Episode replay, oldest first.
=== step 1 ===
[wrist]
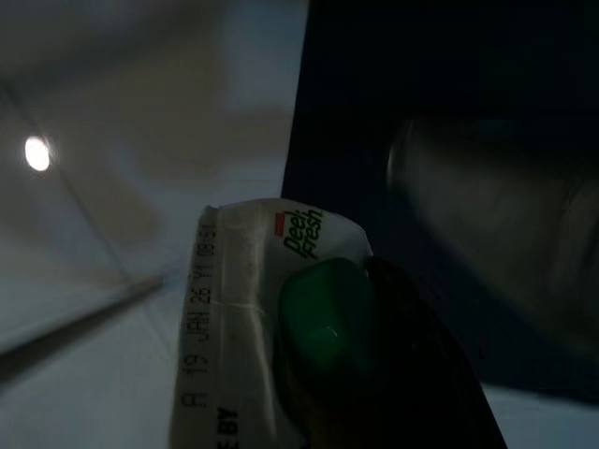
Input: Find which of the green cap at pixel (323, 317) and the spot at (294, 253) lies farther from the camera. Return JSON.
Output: {"value": "spot at (294, 253)"}
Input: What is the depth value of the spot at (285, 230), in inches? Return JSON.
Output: {"value_in": 3.8}
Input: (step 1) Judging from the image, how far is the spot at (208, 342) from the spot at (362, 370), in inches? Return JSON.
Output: {"value_in": 1.2}
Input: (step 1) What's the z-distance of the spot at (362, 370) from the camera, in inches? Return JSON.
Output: {"value_in": 2.8}
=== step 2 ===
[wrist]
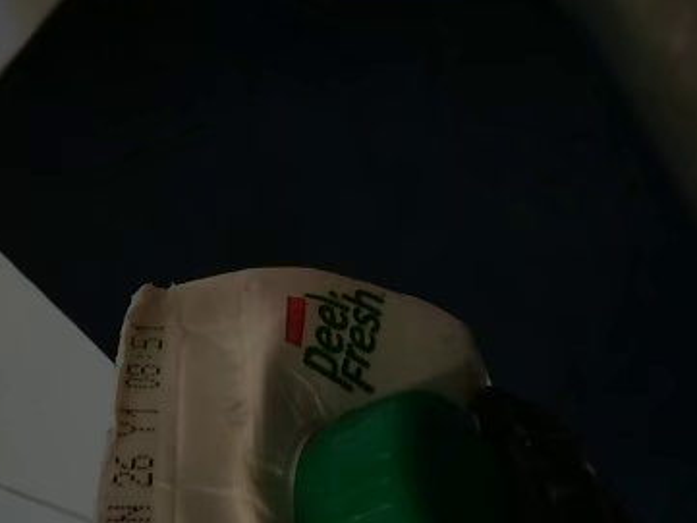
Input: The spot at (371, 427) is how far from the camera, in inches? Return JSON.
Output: {"value_in": 2.9}
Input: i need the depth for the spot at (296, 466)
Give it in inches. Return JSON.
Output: {"value_in": 3.1}
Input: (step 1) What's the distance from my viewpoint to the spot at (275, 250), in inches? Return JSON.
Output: {"value_in": 3.7}
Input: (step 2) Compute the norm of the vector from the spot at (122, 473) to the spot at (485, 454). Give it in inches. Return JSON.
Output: {"value_in": 1.4}
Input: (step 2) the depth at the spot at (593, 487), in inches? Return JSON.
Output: {"value_in": 3.0}
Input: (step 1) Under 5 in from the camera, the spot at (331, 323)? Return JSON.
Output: {"value": true}
